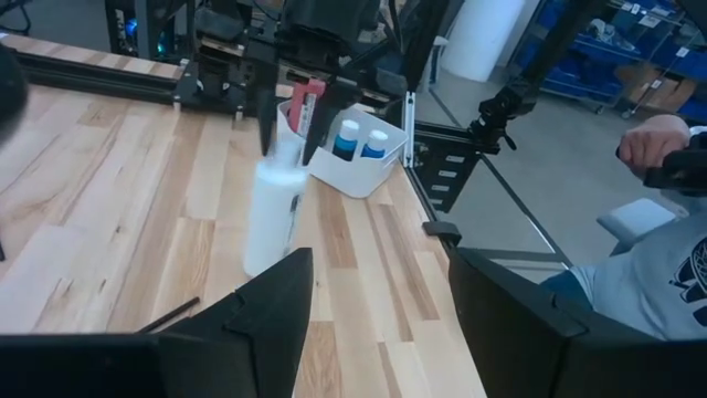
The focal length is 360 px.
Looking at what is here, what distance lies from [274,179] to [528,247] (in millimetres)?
2128

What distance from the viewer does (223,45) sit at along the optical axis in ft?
0.968

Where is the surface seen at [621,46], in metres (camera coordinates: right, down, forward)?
(3.302, -1.934, 4.396)

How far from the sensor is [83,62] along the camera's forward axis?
0.671m

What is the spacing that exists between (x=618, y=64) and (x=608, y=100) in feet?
1.485

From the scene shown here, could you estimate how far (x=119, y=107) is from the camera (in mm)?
597

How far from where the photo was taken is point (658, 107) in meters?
4.796

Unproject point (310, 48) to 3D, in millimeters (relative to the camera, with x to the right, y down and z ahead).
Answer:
(-37, -128, 296)

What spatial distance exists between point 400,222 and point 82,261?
39.9 cm

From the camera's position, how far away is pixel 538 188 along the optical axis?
2768 mm

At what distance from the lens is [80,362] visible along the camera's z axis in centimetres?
3.4

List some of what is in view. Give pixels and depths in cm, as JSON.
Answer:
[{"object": "white paint bottle", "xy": [272, 210], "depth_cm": 33.8}]

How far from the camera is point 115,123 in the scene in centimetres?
56.1

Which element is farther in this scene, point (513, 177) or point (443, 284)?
point (513, 177)

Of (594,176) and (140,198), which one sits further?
(594,176)

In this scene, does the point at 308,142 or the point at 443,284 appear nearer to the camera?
the point at 308,142

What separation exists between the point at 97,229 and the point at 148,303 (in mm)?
123

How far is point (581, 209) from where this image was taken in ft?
8.767
